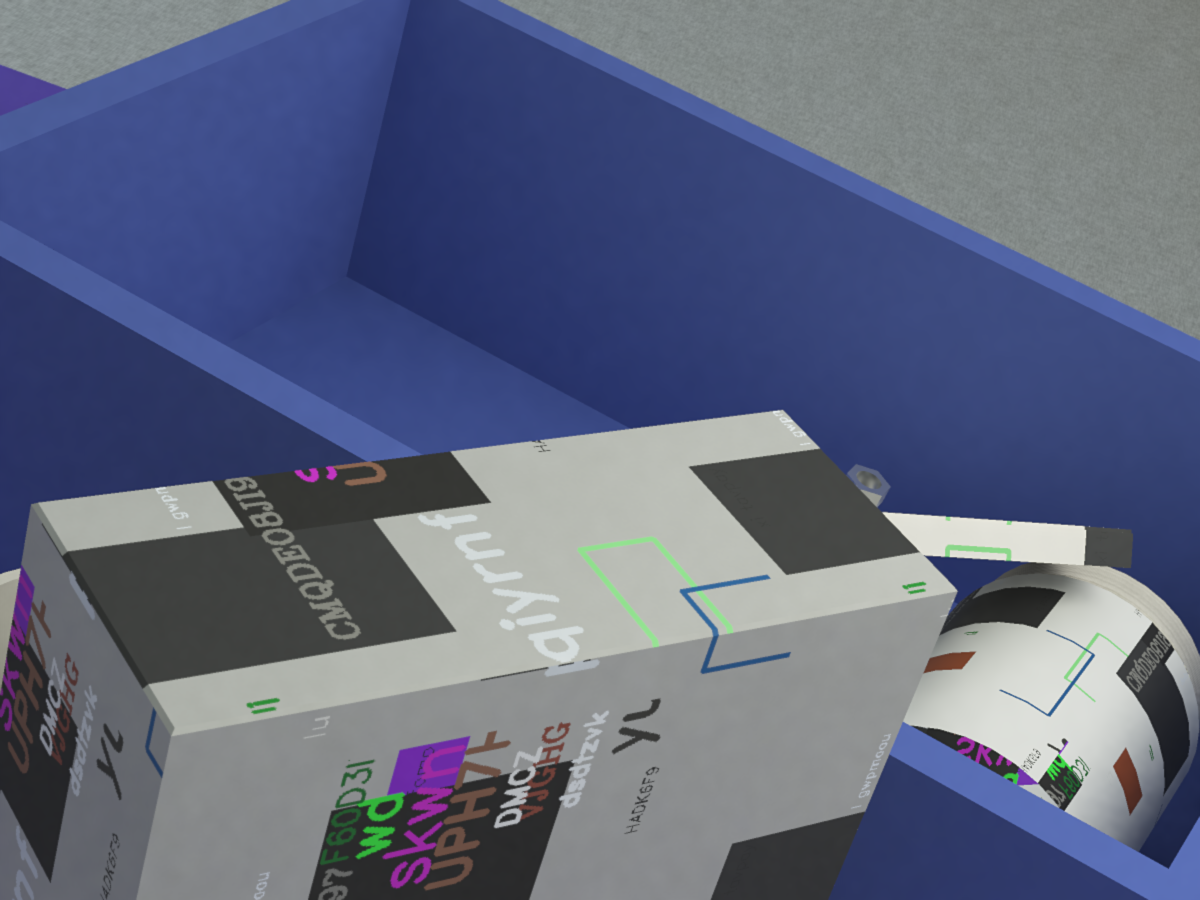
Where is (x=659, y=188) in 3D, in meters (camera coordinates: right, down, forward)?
(0.019, -0.085, 0.818)

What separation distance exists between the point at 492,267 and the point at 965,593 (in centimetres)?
19.6

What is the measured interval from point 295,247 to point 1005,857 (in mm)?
391

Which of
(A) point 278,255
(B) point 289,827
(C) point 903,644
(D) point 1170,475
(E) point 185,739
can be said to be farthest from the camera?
(A) point 278,255

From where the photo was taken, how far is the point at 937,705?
2.104 feet

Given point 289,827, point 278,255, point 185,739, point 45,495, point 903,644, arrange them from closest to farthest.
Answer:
point 185,739, point 289,827, point 903,644, point 45,495, point 278,255

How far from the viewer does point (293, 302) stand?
2.847 feet

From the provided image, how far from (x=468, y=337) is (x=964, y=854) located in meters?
0.373

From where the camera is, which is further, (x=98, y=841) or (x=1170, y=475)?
(x=1170, y=475)

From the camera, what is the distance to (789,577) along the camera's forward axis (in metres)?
0.449

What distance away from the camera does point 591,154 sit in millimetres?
825

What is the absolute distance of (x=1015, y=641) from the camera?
67.0 cm

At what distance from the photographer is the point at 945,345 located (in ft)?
2.586

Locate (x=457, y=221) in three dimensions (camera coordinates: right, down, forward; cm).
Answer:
(-4.9, -7.9, 86.2)

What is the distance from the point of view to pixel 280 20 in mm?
780

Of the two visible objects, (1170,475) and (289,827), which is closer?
(289,827)

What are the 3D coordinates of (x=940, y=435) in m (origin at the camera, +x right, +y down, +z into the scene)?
(0.109, -0.005, 0.801)

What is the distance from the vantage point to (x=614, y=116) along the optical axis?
2.676ft

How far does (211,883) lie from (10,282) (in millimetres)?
269

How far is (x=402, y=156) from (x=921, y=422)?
204 mm

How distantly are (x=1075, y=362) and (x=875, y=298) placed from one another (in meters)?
0.067

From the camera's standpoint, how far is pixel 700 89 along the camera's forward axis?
3455 mm

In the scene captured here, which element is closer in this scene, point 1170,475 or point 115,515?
point 115,515
